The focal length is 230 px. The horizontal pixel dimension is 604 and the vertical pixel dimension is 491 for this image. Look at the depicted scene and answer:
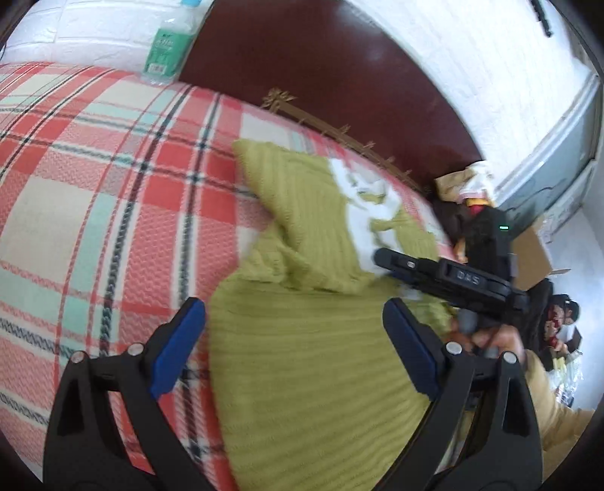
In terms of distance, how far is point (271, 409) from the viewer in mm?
119

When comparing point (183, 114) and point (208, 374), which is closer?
point (208, 374)

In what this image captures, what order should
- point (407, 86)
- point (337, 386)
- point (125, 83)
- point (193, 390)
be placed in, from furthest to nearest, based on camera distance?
1. point (407, 86)
2. point (125, 83)
3. point (337, 386)
4. point (193, 390)

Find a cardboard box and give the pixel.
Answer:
[532, 257]

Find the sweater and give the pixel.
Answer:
(313, 377)

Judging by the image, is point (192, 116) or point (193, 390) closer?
point (193, 390)

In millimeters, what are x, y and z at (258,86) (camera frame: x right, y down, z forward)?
(-57, -240, 307)

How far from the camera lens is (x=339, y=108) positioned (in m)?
0.355

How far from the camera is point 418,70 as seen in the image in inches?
11.76

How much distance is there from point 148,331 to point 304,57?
384mm

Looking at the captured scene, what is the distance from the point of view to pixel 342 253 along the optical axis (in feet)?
0.754

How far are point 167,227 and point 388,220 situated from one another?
1.013 feet

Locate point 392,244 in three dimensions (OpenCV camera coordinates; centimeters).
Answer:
(13.8, 0.7, 30.9)

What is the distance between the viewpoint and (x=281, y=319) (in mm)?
161

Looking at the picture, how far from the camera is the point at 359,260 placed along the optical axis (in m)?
0.242

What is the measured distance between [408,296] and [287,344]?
0.190m

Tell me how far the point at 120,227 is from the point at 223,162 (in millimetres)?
129

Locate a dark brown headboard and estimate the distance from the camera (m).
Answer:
[321, 68], 0.292 m

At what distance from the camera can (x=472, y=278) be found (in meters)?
0.155

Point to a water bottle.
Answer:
[168, 45]

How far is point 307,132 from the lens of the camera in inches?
14.91
